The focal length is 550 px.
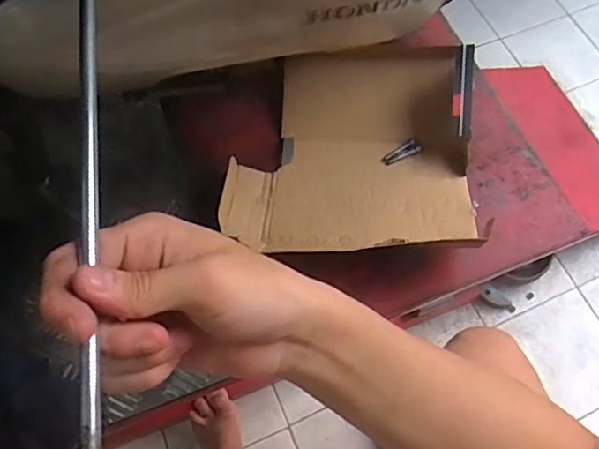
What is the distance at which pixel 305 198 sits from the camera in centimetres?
59.5

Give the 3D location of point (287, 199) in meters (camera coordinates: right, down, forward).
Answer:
(-0.013, -0.027, 0.593)

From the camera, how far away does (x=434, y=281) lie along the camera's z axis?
583 millimetres

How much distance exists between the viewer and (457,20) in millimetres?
1270

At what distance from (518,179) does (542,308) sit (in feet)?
1.56

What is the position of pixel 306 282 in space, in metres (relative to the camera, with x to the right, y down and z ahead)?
(0.004, 0.029, 0.277)

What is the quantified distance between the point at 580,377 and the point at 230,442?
59.7 cm

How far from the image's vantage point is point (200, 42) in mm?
379

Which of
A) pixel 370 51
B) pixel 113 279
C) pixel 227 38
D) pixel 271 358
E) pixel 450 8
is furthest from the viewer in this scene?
pixel 450 8

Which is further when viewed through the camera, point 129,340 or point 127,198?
point 127,198

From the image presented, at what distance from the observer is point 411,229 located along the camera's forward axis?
556 mm

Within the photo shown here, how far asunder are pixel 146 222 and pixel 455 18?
1211 millimetres

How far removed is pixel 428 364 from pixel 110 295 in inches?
7.44

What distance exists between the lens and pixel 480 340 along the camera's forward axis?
0.48 metres

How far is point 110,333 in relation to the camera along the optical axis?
232mm

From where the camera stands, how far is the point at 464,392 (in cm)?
33.0

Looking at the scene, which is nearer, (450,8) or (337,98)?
(337,98)

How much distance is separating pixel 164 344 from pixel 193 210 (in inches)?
15.01

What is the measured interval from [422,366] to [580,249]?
0.85 metres

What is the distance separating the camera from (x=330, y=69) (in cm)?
63.8

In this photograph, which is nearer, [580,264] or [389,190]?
[389,190]

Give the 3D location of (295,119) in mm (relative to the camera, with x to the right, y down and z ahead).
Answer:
(-5, -122, 637)

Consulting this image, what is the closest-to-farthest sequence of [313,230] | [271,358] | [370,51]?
[271,358] → [313,230] → [370,51]
